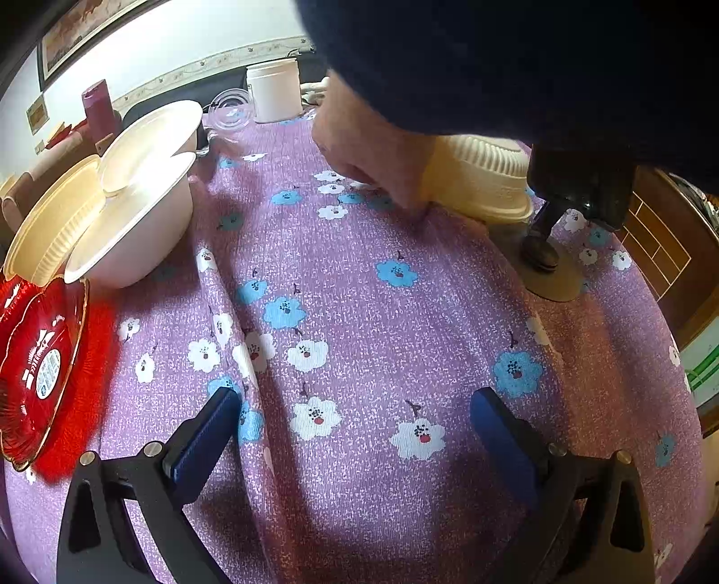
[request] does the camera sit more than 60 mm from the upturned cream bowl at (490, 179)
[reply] Yes.
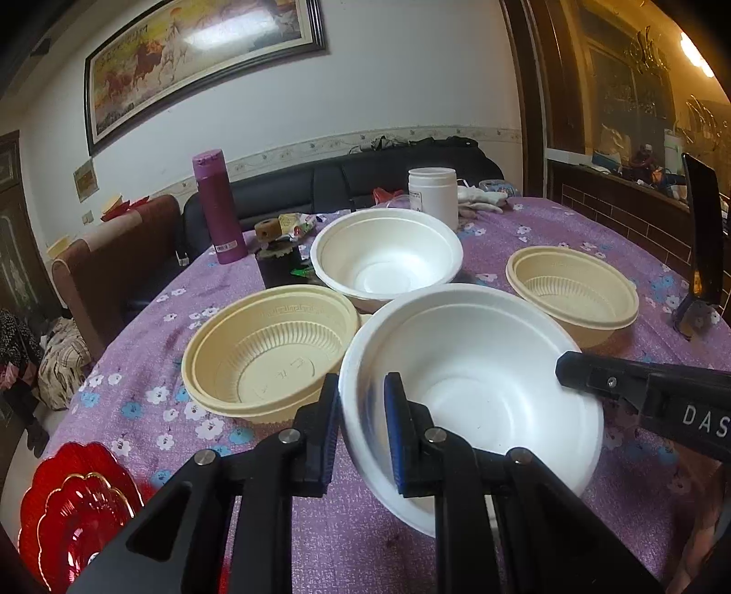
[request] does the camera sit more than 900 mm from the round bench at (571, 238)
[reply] No.
